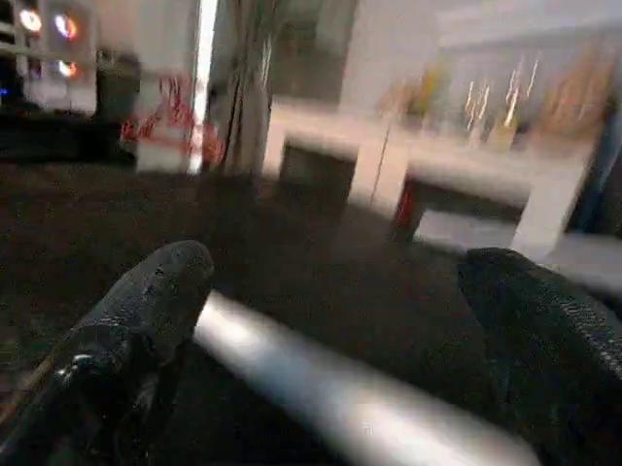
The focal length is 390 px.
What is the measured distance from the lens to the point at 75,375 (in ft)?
0.175

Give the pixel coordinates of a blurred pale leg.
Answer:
[322, 389]
